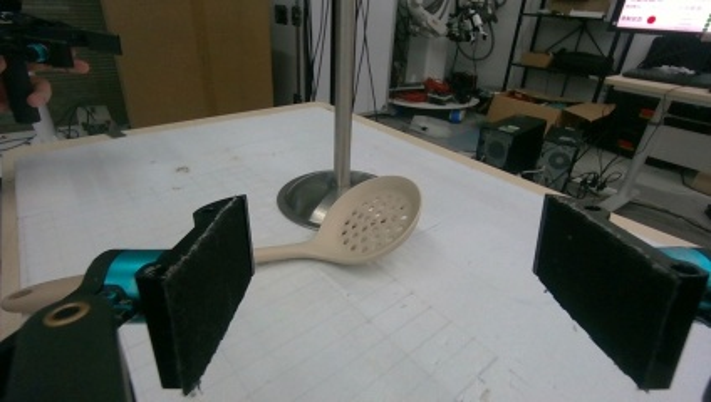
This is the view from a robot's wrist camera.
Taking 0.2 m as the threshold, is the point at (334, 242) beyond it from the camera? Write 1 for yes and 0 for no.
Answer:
1
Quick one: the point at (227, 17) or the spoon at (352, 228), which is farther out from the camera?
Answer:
point at (227, 17)
